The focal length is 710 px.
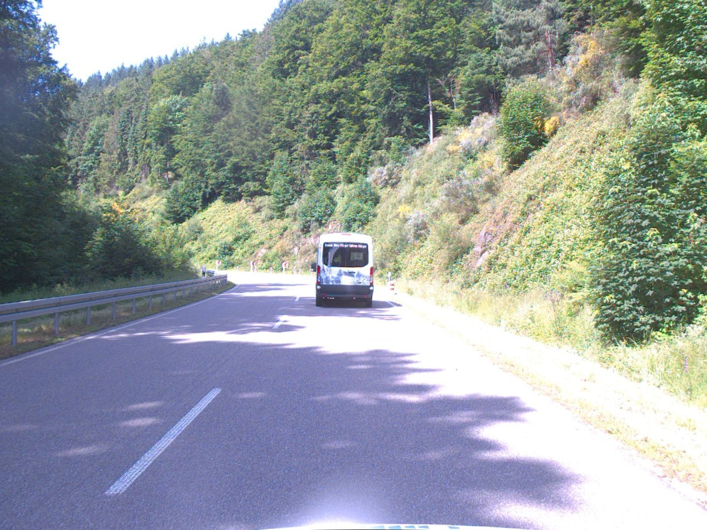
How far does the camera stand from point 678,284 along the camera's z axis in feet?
41.3

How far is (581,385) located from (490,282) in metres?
16.9

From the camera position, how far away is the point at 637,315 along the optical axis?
1205 cm

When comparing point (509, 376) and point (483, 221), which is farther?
point (483, 221)

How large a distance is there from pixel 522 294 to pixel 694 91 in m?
7.14

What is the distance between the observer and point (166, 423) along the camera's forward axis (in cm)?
679

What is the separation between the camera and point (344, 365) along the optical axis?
10611 mm

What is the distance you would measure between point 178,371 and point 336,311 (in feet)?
40.5

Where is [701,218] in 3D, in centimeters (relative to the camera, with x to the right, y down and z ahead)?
(609, -78, 1238)

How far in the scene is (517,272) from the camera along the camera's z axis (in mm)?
24012

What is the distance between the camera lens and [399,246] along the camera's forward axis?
57239mm

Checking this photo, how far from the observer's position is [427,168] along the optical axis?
74.4 meters

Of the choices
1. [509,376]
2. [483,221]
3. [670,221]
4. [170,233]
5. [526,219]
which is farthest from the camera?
[170,233]

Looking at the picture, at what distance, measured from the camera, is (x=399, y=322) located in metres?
18.5

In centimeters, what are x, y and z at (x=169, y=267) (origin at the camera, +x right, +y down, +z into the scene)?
(-1281, 20, 5001)

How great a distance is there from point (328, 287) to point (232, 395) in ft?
50.3

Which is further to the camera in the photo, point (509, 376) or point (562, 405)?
point (509, 376)

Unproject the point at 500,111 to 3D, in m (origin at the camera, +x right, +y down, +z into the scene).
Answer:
(8.47, -8.45, 40.88)

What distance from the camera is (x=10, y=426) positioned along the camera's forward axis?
6.75 metres

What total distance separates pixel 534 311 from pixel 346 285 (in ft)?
27.3

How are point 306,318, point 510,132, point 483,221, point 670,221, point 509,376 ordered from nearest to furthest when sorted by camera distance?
1. point 509,376
2. point 670,221
3. point 306,318
4. point 483,221
5. point 510,132

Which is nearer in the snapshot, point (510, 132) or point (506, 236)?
point (506, 236)

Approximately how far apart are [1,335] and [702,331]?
13.3 metres
